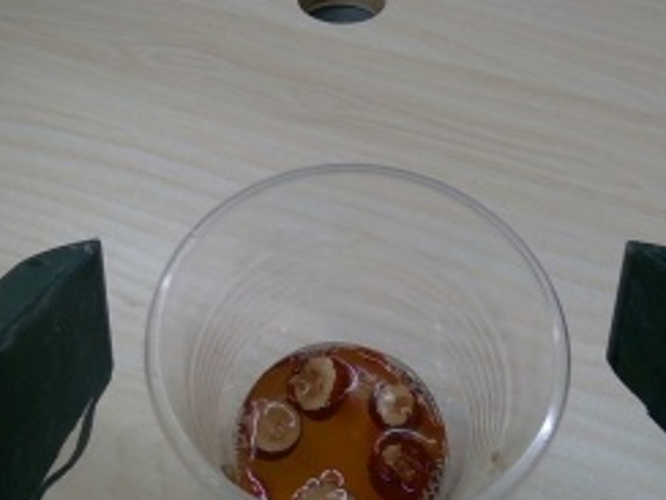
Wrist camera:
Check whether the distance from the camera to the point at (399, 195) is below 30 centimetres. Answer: yes
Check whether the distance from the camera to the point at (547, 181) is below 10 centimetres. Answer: no
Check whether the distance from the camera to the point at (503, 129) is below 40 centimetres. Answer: yes
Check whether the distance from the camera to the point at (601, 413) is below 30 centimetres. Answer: yes
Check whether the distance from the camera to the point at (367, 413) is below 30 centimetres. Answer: yes
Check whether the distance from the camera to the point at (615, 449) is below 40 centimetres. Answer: yes
